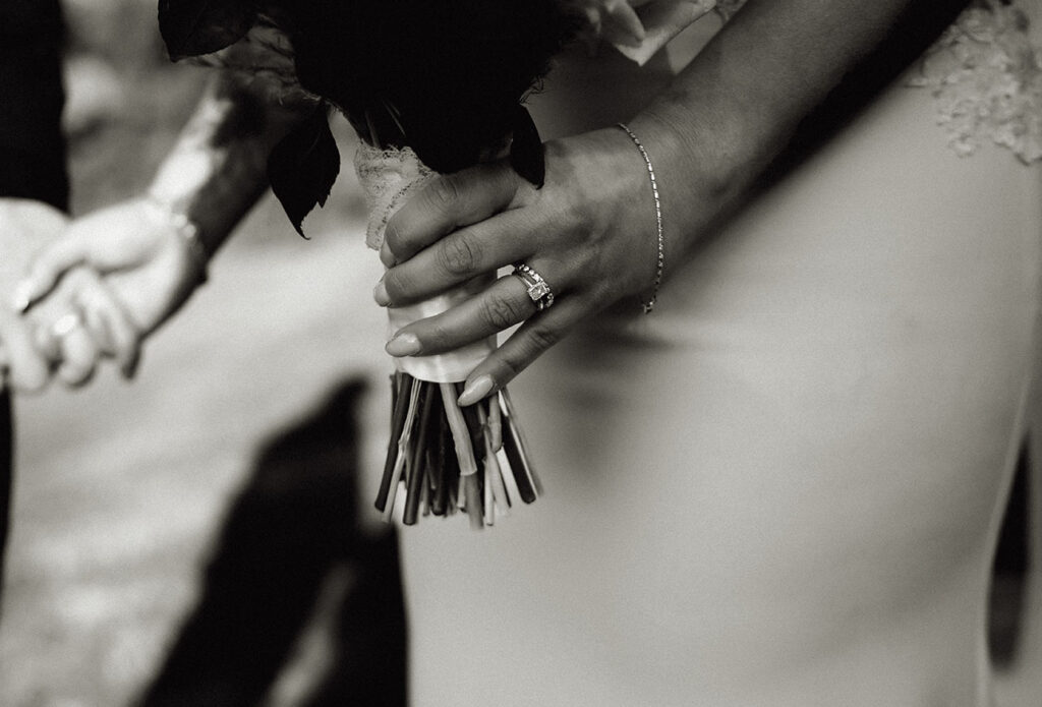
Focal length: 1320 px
Straight-line distance, the thin chain bracelet located at (656,219) to the bundled flower stems located at (432,388): 11.5 centimetres.
Along its longest axis, the bundled flower stems located at (432,388) measures 16.1 centimetres.
To fit around the thin chain bracelet located at (656,219), the fingers should spread 0.3 centimetres.
The camera is separated from the bundled flower stems located at (432,388) by 54.4 centimetres.
